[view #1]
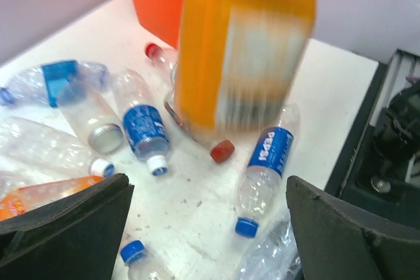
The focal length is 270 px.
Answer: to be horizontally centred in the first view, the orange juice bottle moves right.
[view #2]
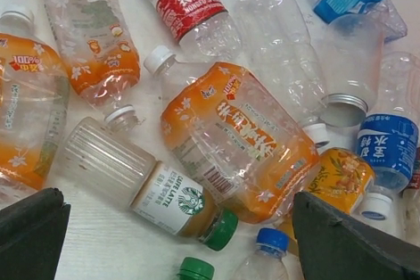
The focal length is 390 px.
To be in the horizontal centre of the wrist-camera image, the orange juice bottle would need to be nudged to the right.
